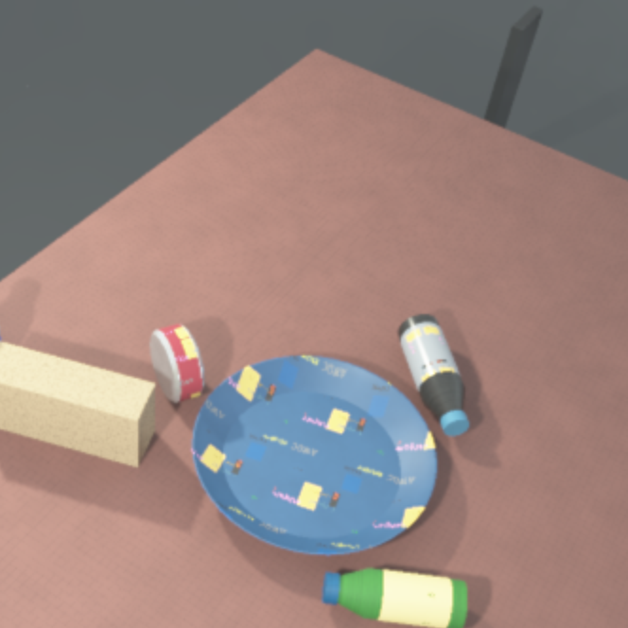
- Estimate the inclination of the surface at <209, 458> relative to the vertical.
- roughly 52°
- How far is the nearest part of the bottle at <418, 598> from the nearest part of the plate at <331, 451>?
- roughly 1.7 centimeters
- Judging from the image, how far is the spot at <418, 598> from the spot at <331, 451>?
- roughly 21.2 centimeters
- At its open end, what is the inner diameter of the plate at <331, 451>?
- roughly 26.2 centimeters
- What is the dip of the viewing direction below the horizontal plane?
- roughly 44°
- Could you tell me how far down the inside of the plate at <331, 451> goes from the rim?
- roughly 2.6 centimeters
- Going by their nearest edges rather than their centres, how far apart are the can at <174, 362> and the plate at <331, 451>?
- roughly 1.0 centimeters
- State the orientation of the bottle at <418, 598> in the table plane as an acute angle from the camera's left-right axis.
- roughly 4°
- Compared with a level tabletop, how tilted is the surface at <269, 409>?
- roughly 1°
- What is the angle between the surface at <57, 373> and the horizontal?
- roughly 0°
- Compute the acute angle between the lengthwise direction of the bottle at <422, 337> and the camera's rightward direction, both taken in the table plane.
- roughly 78°
